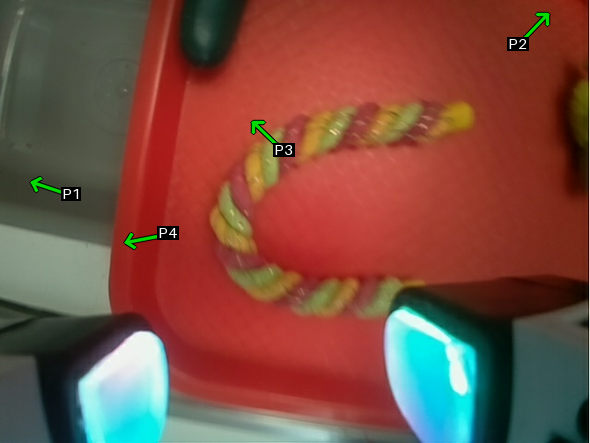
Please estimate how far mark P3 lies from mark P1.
about 12.0cm
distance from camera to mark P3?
about 14.3cm
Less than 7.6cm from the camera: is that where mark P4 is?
no
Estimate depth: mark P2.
about 13.6cm
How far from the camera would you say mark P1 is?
about 15.0cm
